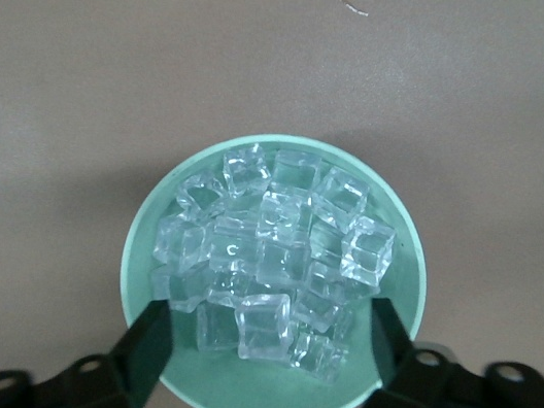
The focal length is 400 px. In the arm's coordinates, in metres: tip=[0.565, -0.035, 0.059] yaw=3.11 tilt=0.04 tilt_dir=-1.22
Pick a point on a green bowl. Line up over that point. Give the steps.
Green bowl: at (141, 248)
Going straight down, the gripper lands at: (274, 285)
Offset right in the image ≈ -0.060 m
Offset up in the image ≈ 0.022 m
Image right, in the arm's axes = (cos(yaw), sin(yaw)) = (cos(3.11), sin(3.11)) = (-1.000, 0.032)
Image up, in the arm's axes = (-sin(yaw), cos(yaw)) = (-0.032, -1.000)
Move = offset right × image right + offset up × image up = -0.060 × (-1.000, 0.032) + 0.022 × (-0.032, -1.000) = (0.059, -0.024) m
Target = tip + move = (0.565, -0.035) + (0.059, -0.024) = (0.624, -0.059) m
Distance to move = √(0.059² + (-0.024)²) = 0.064 m
Lined up to begin with (within 0.02 m)? 0.064 ≥ 0.02, so no
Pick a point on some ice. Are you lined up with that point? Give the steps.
Ice: at (274, 263)
Going straight down, the gripper lands at: (274, 285)
Offset right in the image ≈ 0.000 m
Offset up in the image ≈ 0.011 m
Image right, in the arm's axes = (cos(yaw), sin(yaw)) = (cos(3.11), sin(3.11)) = (-1.000, 0.032)
Image up, in the arm's axes = (-sin(yaw), cos(yaw)) = (-0.032, -1.000)
Move = offset right × image right + offset up × image up = 0.000 × (-1.000, 0.032) + 0.011 × (-0.032, -1.000) = (0.000, -0.011) m
Target = tip + move = (0.565, -0.035) + (0.000, -0.011) = (0.565, -0.046) m
Distance to move = √(0.000² + (-0.011)²) = 0.011 m
Lined up (within 0.02 m)? 0.011 < 0.02, so yes
